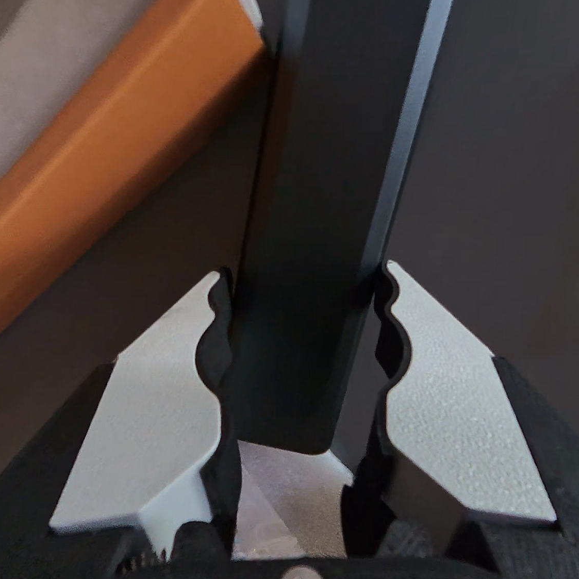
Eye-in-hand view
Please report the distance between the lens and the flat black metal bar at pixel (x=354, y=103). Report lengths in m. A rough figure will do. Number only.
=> 0.11
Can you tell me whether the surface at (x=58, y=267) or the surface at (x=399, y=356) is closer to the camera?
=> surface at (x=399, y=356)
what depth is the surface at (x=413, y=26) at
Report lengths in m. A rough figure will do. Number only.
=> 0.10
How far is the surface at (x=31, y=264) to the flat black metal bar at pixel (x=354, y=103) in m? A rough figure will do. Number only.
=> 0.10
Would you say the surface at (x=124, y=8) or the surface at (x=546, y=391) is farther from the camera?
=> surface at (x=546, y=391)
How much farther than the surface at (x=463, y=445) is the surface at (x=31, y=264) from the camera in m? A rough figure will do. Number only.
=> 0.06
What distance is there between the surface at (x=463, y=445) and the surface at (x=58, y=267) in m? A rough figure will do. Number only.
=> 0.15
